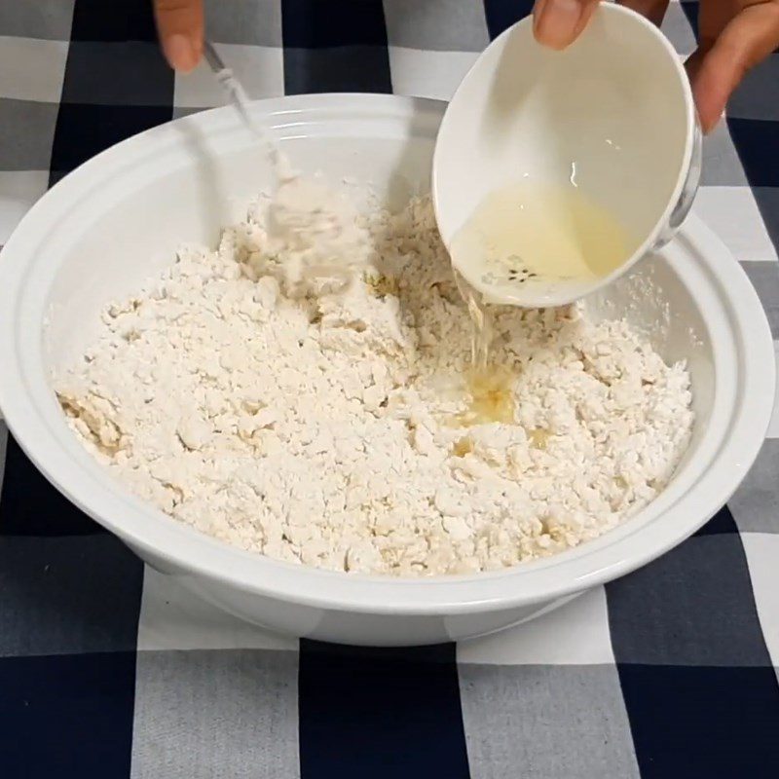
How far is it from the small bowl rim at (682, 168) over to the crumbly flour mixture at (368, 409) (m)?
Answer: approximately 0.159 m
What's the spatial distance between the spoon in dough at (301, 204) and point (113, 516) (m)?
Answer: approximately 0.183 m
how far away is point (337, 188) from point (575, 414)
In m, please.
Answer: approximately 0.145 m
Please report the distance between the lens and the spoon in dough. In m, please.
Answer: approximately 0.638 m
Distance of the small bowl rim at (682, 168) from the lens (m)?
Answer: approximately 0.572 m
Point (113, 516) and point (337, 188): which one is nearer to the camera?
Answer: point (113, 516)
